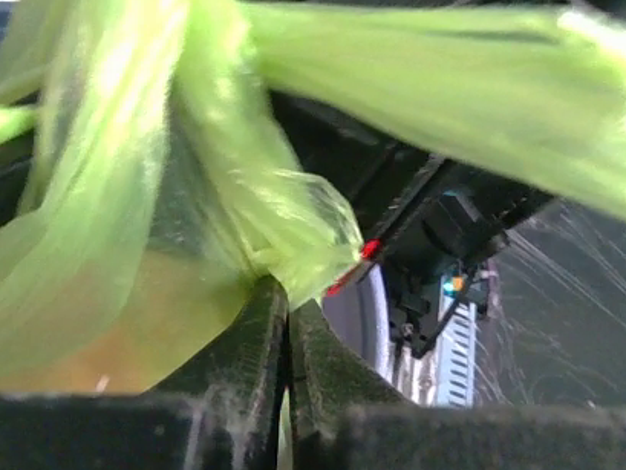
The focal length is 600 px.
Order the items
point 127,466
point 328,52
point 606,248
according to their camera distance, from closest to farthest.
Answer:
point 127,466
point 328,52
point 606,248

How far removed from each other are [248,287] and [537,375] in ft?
1.92

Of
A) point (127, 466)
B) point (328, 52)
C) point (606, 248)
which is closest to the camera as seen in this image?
point (127, 466)

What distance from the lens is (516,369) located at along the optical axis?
0.63 m

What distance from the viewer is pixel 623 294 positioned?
756mm

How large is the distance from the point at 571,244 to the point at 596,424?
0.78 m

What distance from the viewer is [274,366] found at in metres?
0.10

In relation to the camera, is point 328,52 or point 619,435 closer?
point 619,435

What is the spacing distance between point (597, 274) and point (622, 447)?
0.79m

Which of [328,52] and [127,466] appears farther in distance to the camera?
[328,52]

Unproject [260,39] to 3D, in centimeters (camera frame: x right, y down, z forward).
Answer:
(-1.1, -4.0, 12.1)

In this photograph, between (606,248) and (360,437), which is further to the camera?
(606,248)

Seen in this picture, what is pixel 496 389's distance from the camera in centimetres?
60.6

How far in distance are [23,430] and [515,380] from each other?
64.4cm

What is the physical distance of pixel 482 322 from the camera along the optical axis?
2.091 feet

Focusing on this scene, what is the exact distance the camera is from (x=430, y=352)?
0.59m

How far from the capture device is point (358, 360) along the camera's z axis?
0.315 feet

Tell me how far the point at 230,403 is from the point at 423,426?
0.150 feet

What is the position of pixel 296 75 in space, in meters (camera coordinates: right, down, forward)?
(-0.003, -0.032, 0.121)

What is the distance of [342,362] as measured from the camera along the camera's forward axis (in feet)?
0.31

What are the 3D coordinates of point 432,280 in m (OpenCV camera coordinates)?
(0.118, 0.045, 0.596)

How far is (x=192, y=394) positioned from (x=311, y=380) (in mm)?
18

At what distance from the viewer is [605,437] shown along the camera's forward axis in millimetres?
35
